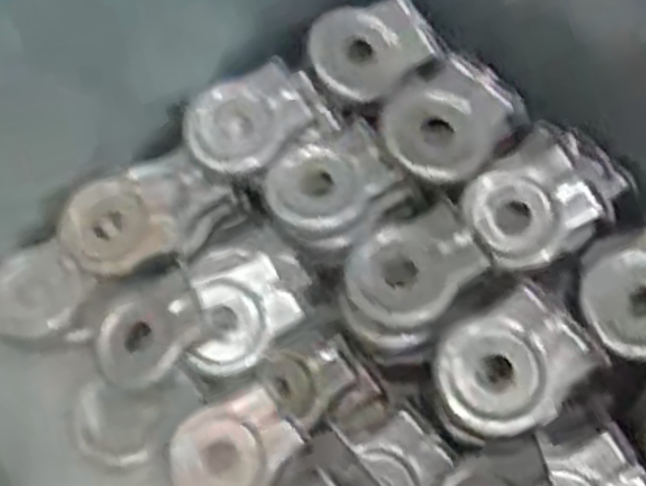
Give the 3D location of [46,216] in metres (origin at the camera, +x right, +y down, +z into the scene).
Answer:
(-0.254, -0.024, 0.809)

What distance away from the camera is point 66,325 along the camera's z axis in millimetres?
828

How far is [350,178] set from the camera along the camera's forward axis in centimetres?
82.3

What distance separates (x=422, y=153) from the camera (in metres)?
0.790

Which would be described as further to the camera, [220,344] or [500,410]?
[220,344]

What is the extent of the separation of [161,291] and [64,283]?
9.7 centimetres

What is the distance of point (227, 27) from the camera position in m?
0.844

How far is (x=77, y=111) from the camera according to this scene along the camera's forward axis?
2.441ft

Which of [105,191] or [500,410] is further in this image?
[105,191]

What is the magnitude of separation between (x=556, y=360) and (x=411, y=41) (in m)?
0.333

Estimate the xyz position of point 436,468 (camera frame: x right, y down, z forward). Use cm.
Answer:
(9.5, 18.9, 76.2)

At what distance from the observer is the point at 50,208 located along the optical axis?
2.643ft

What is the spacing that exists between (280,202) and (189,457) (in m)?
0.240

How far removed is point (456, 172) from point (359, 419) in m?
0.250

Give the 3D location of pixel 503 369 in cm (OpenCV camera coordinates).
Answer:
(14.4, 10.1, 72.4)

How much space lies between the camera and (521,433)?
719 millimetres

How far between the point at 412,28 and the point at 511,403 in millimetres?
364

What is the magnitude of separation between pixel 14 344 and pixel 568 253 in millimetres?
514

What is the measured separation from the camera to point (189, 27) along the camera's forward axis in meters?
0.811

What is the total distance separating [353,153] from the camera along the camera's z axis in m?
0.835
